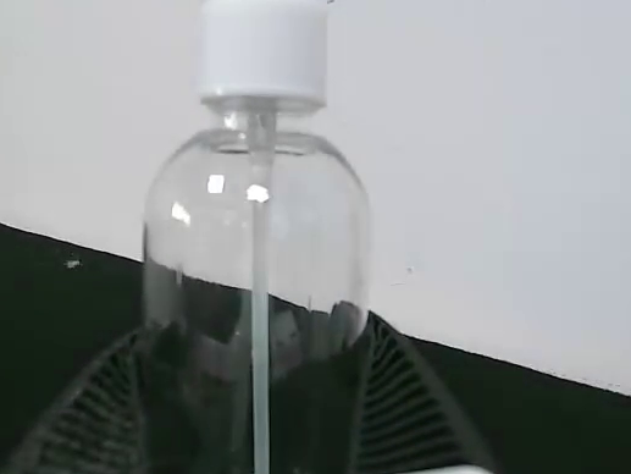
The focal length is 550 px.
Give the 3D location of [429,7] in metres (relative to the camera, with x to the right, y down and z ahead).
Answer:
(0.049, -0.100, 0.244)

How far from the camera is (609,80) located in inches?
8.88

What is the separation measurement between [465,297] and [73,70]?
0.248 meters

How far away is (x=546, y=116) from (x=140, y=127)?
0.671ft

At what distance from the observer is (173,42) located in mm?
287

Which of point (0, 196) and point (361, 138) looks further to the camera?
point (0, 196)

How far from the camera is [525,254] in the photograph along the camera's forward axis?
24.4cm

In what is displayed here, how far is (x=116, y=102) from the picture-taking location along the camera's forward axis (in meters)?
0.306

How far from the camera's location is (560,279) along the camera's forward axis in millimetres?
240

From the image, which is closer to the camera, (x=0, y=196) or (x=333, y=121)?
(x=333, y=121)

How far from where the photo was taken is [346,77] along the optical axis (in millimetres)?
260

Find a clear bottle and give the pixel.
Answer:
(204,258)

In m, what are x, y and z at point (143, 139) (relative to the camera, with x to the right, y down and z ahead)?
(-0.096, -0.054, 0.304)

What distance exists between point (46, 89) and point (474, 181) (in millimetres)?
251

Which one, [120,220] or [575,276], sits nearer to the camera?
[575,276]

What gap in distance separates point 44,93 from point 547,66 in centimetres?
27.4

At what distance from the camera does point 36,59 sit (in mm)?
321

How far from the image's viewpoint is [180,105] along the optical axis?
0.957 feet
